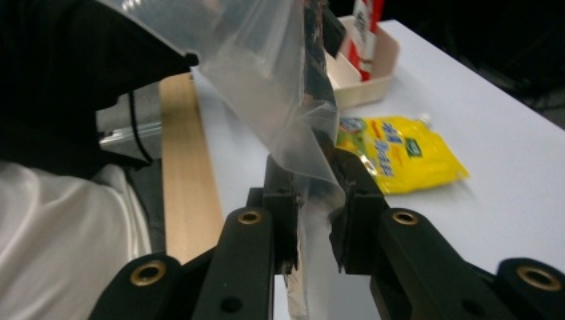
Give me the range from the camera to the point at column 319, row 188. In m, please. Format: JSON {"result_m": 0.089}
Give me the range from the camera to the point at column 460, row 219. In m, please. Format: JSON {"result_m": 0.330}
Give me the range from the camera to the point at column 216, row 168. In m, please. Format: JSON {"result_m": 0.409}
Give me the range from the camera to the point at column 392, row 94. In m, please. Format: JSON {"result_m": 0.499}
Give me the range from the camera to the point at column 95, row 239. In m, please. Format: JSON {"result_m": 0.326}
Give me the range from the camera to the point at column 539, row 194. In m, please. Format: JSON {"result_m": 0.346}
